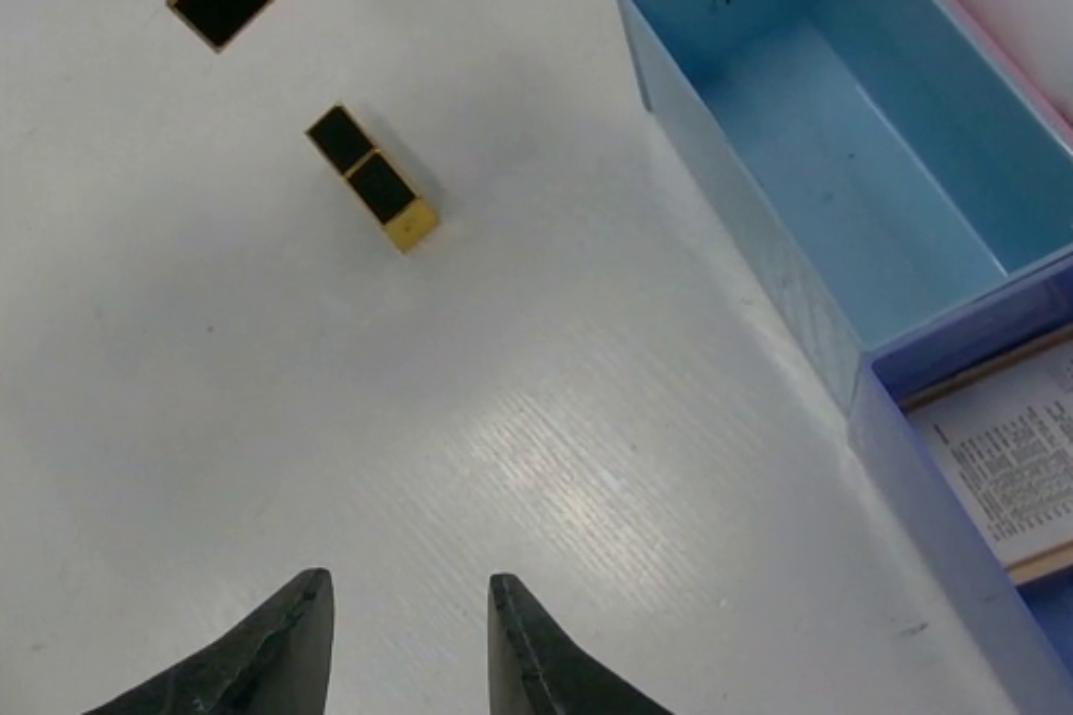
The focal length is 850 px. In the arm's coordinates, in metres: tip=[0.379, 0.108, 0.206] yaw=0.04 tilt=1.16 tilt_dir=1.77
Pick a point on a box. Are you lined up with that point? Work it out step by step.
Box: pixel (885, 176)
Where the gripper would land if lowered straight down: (596, 657)
Gap right in the picture ≈ 0.118 m
Gap up in the picture ≈ 0.173 m
Picture right, in the arm's axes = (cos(yaw), sin(yaw)) = (cos(0.04), sin(0.04)) = (0.999, 0.040)
Picture up, in the arm's axes = (-sin(yaw), cos(yaw)) = (-0.040, 0.999)
Move = gap right · picture right + gap up · picture up = 0.118 · (0.999, 0.040) + 0.173 · (-0.040, 0.999) = (0.111, 0.178) m
Goal = tip + move = (0.379, 0.108) + (0.111, 0.178) = (0.490, 0.286) m
Length of the move = √(0.111² + 0.178²) = 0.210 m
Lined up (within 0.02 m)? 0.210 ≥ 0.02, so no
